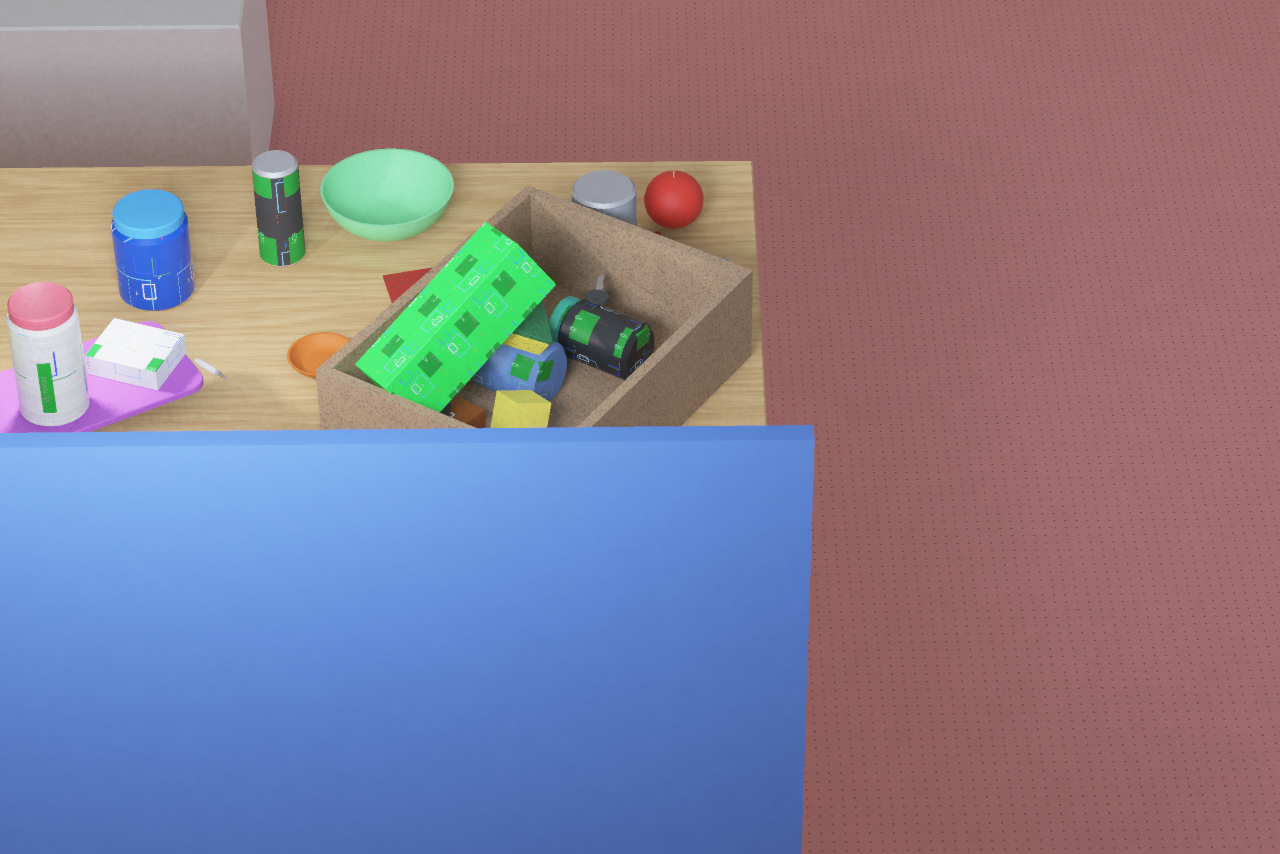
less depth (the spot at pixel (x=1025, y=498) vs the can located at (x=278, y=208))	the can located at (x=278, y=208)
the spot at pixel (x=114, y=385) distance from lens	3.78 m
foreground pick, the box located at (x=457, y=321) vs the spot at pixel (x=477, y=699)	the spot at pixel (x=477, y=699)
